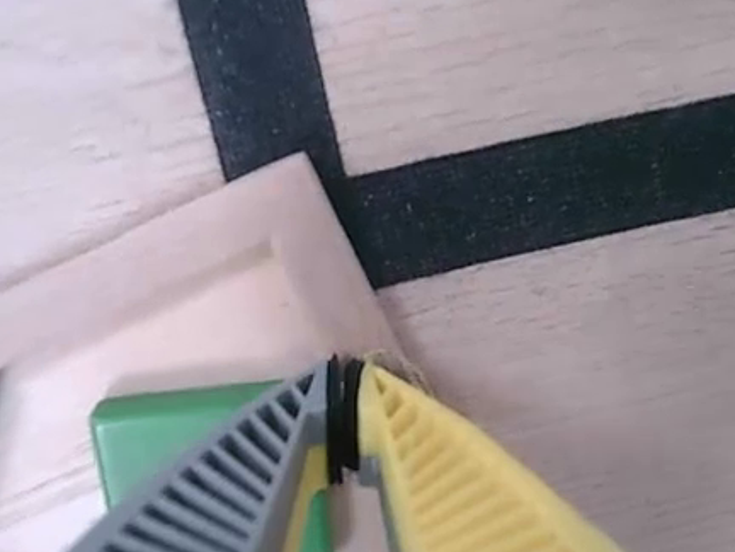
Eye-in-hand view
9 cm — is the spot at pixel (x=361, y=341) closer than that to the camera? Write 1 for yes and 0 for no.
0
